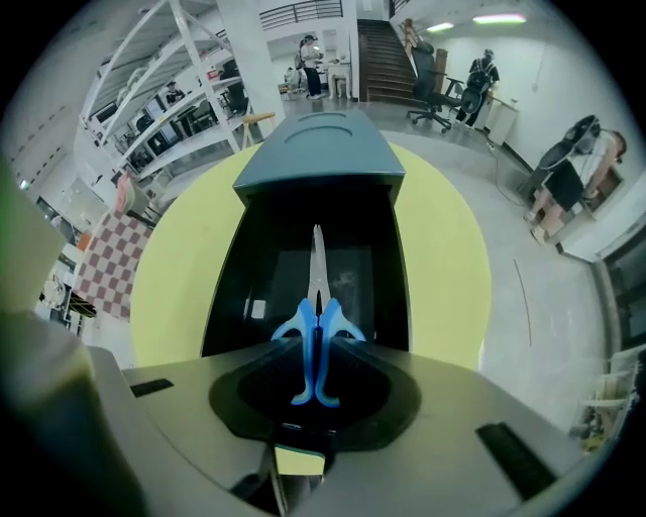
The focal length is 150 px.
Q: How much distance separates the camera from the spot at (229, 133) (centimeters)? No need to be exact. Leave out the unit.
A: 87
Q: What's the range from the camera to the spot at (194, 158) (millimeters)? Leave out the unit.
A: 1795
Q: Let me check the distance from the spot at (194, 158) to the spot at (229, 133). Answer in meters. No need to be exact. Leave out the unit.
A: 1.82
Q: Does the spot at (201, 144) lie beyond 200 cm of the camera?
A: No.
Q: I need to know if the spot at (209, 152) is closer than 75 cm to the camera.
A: No.
